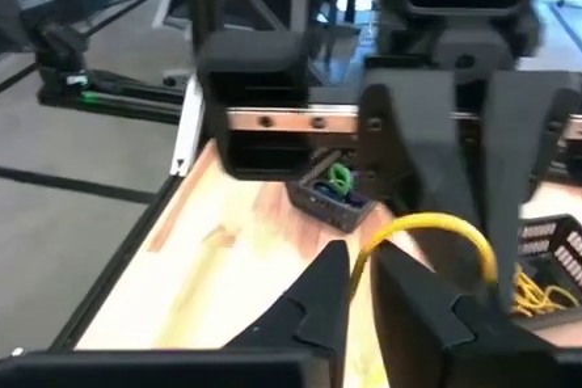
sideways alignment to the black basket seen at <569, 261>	25 cm to the right
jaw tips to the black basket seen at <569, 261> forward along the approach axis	31 cm
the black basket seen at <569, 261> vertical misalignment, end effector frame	18 cm down
